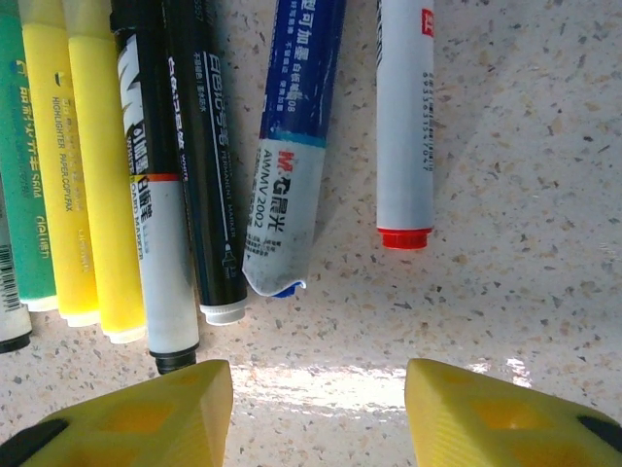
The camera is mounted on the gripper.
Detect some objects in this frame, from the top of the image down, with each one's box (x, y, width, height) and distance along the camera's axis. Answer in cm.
1. yellow highlighter: [63, 0, 83, 343], 11.5 cm
2. yellow highlighter: [19, 0, 80, 327], 11.8 cm
3. green highlighter: [0, 0, 57, 311], 12.8 cm
4. blue and white marker: [243, 0, 103, 298], 9.7 cm
5. black marker: [162, 0, 85, 325], 10.8 cm
6. white marker: [377, 0, 56, 249], 9.6 cm
7. black marker: [111, 0, 88, 374], 12.1 cm
8. white marker: [0, 188, 32, 166], 13.9 cm

